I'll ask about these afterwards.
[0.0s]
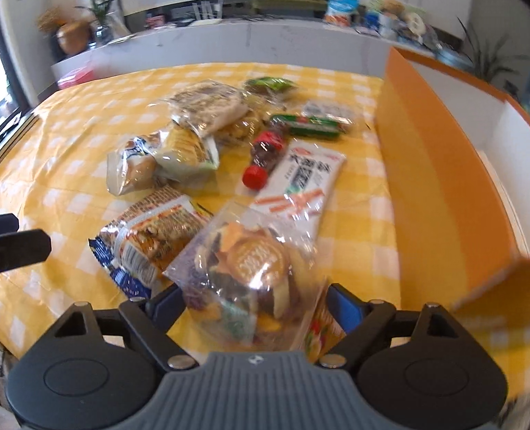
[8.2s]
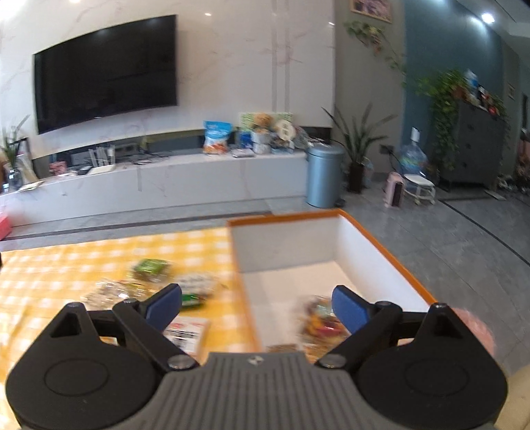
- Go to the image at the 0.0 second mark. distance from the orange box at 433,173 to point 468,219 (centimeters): 5.3
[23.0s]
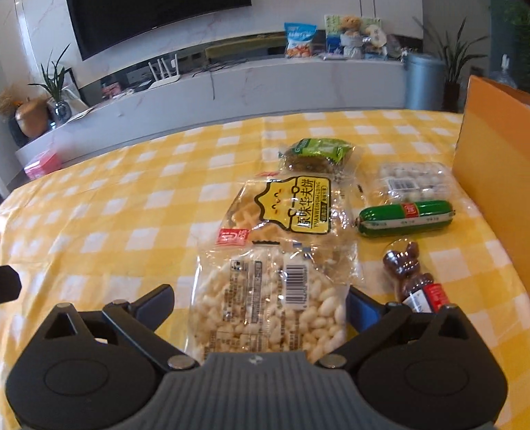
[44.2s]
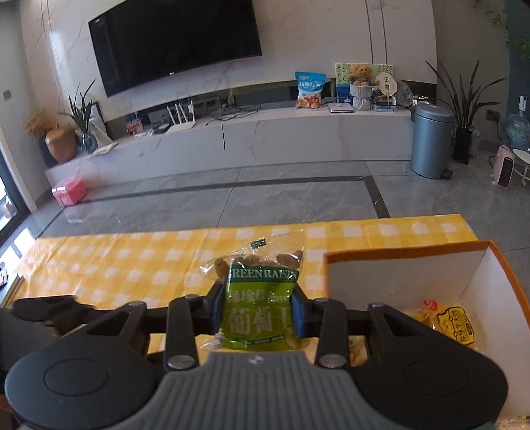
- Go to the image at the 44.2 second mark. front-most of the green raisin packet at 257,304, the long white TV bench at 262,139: green raisin packet
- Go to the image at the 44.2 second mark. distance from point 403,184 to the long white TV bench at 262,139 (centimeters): 83.3
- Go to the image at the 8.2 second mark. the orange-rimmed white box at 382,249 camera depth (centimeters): 33.6
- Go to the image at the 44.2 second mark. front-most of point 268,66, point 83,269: point 83,269
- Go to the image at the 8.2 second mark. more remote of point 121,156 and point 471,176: point 471,176
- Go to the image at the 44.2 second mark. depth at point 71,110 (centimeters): 164.9
